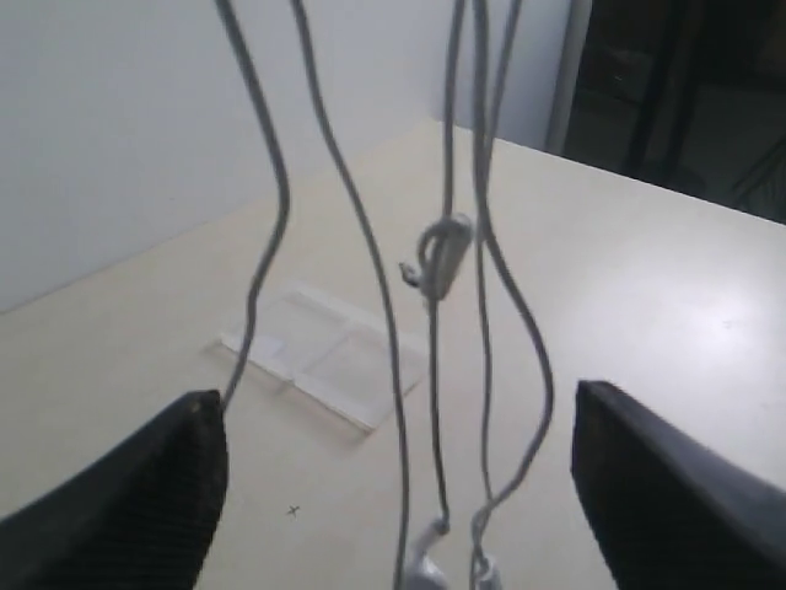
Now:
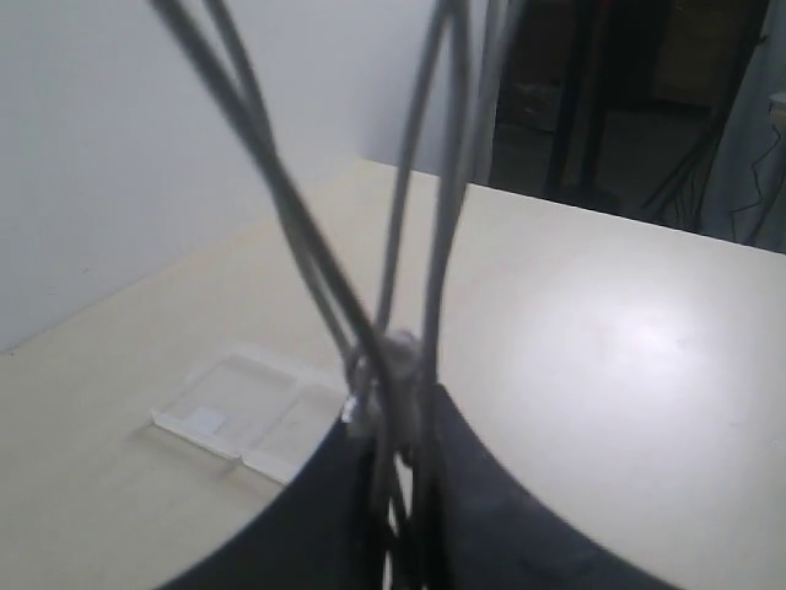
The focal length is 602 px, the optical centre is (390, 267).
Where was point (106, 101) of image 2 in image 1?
[199, 48]
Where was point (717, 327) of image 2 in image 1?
[769, 313]
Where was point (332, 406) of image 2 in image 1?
[378, 346]
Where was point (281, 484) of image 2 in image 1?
[327, 407]
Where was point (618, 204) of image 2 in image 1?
[701, 185]
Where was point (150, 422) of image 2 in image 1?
[219, 342]
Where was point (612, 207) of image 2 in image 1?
[693, 188]
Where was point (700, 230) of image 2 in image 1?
[782, 219]
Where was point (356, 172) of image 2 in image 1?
[426, 132]
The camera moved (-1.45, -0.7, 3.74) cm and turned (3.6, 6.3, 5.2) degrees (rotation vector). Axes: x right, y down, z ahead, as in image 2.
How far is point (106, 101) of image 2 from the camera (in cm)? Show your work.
Match in image 1: (199, 48)
Lens distortion: small
With the camera's turn undone = (199, 48) rotated by (-3.6, -6.3, -5.2) degrees = (110, 103)
Disparity in x = 110 − 106 = 4 px, too small to triangulate
Depth by eye ≈ 61.8 cm
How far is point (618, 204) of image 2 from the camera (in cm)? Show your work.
Match in image 1: (701, 185)
Lens distortion: small
With the camera's turn undone = (701, 185) rotated by (-3.6, -6.3, -5.2) degrees = (613, 203)
Disparity in x = 613 − 618 = -5 px, too small to triangulate
Depth by eye ≈ 277.1 cm
